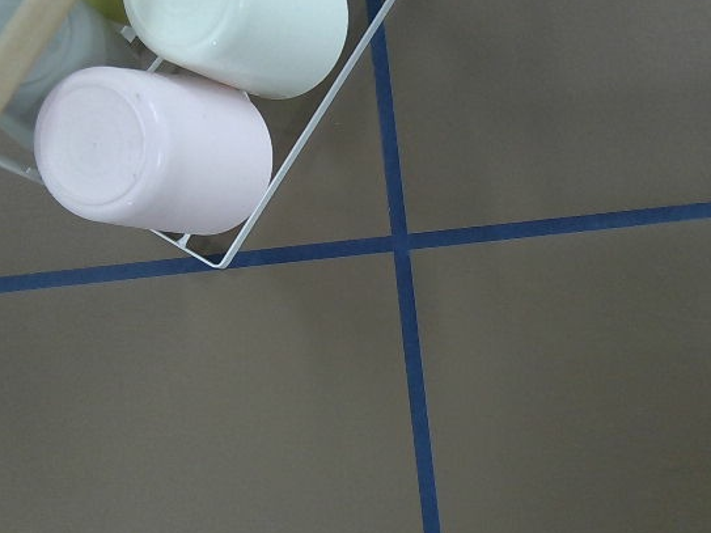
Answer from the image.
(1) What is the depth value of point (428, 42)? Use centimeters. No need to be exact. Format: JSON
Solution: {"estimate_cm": 38}
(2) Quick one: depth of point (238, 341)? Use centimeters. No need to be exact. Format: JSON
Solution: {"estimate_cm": 37}
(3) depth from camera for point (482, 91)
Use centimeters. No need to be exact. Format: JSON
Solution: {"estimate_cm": 38}
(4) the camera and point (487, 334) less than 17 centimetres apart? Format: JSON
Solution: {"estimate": false}
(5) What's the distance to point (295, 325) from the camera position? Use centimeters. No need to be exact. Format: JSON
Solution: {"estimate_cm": 37}
